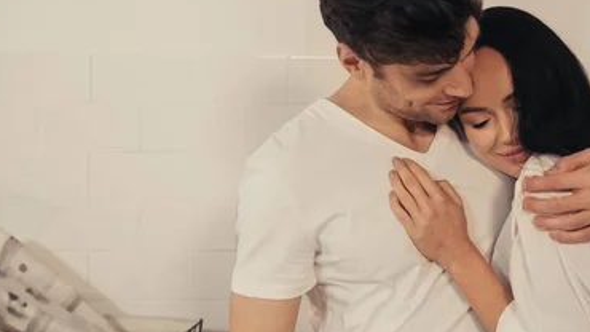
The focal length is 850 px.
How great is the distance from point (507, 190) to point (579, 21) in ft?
1.72

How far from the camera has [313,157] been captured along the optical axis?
1.04 m

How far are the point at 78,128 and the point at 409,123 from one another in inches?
25.2

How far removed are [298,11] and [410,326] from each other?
2.12ft

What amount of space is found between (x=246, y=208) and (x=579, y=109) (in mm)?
425

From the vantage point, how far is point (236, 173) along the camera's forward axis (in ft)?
4.88

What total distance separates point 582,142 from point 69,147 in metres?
0.86

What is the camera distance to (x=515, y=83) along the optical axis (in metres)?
1.03

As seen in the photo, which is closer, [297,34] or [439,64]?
[439,64]

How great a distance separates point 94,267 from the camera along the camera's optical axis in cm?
149

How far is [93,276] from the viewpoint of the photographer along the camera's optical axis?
149cm

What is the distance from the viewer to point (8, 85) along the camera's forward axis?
57.6 inches

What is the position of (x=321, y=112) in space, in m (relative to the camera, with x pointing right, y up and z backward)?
(0.03, 0.07, -1.09)

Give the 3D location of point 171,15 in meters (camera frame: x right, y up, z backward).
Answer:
(-0.21, 0.26, -1.47)

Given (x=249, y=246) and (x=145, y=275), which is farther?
(x=145, y=275)

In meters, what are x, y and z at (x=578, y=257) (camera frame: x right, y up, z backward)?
(0.32, -0.10, -0.96)

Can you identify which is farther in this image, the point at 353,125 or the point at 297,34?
the point at 297,34

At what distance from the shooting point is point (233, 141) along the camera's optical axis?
1.48 m

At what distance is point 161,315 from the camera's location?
1.50m

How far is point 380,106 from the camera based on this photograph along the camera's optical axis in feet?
3.53

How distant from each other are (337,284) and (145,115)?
56 centimetres
